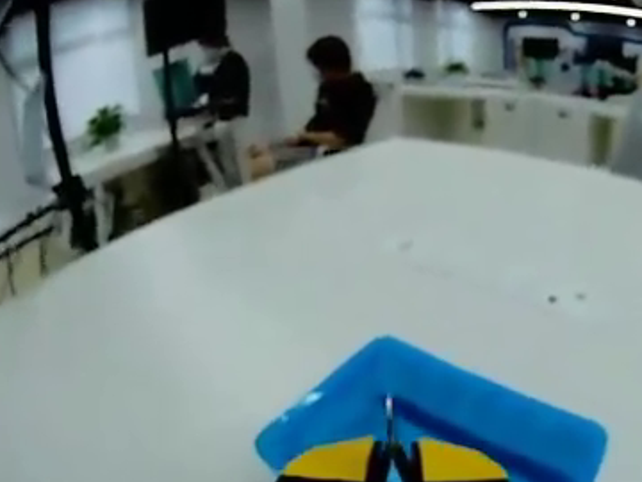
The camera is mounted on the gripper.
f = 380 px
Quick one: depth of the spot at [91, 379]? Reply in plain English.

The scene depth at the spot at [91, 379] is 1.1 ft.

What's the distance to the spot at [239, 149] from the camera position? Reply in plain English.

The range from the camera to the spot at [239, 149] is 7.6 ft.

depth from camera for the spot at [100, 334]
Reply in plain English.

From the lens, the spot at [100, 334] is about 1.3 ft away.

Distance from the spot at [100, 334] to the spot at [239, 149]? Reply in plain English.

Measured in 3D, the distance from the spot at [239, 149] to the spot at [100, 334] is 6.8 ft.

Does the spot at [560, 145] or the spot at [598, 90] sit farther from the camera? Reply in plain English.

Of the two, the spot at [560, 145] and the spot at [598, 90], the farther is the spot at [598, 90].

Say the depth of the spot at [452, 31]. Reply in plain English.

The camera sees the spot at [452, 31] at a depth of 16.3 ft.

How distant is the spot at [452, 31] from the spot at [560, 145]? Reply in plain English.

The distance separating the spot at [560, 145] and the spot at [452, 31] is roughly 13.2 ft.

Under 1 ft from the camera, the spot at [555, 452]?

yes

